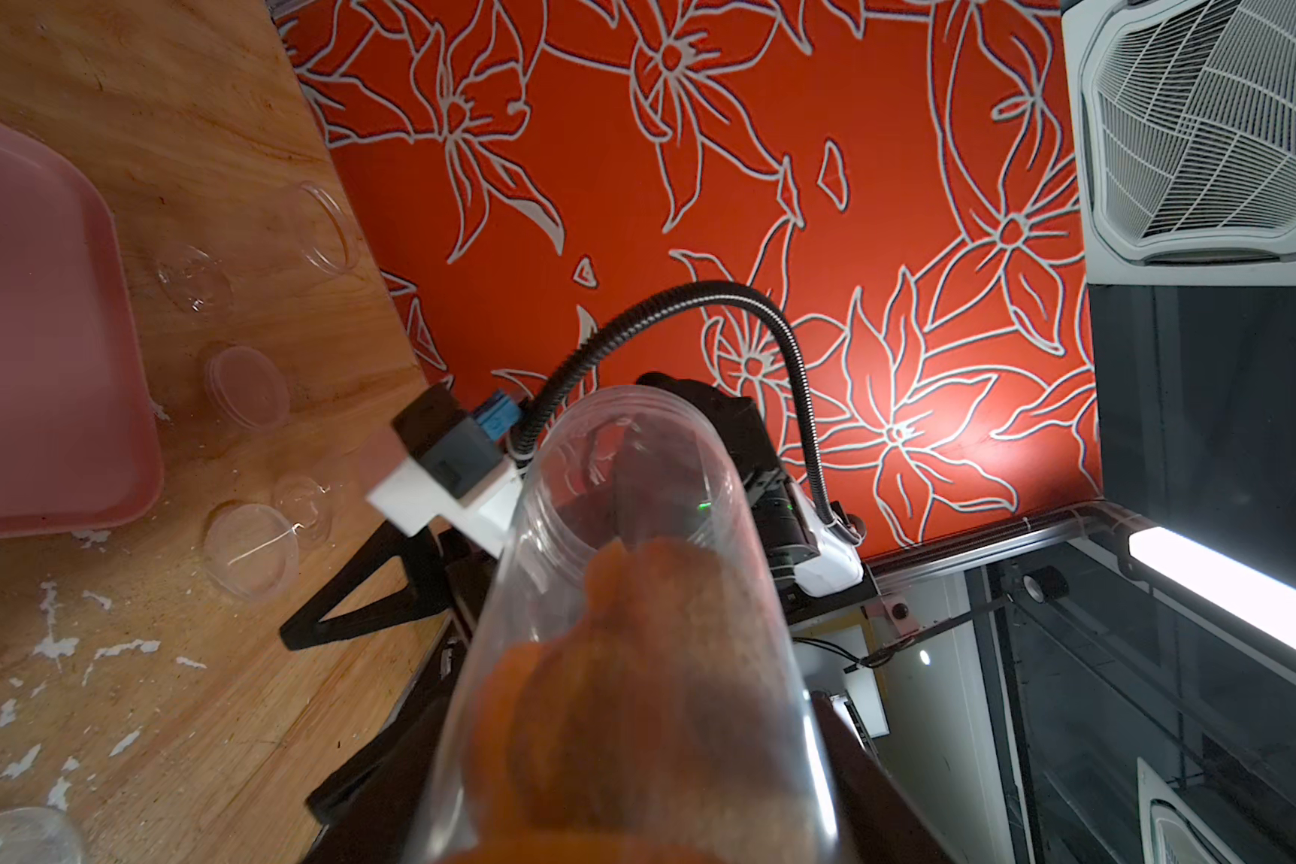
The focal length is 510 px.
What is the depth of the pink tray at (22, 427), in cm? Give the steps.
Actual span ≈ 22.1 cm
Edge pixels: (26, 137), (26, 534)
Span in pixels = 534 − 137 = 397 px
Distance = focal length × actual span / span in pixels = 510 × 22.1 / 397 = 28.4 cm
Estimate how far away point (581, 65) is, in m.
0.676
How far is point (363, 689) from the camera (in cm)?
43.1
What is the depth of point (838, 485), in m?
0.824
